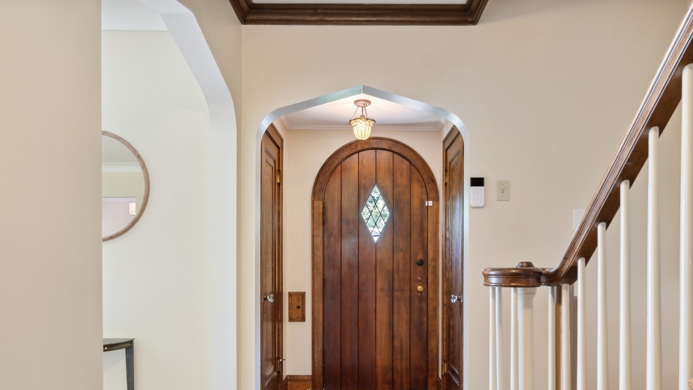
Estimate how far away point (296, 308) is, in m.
3.991
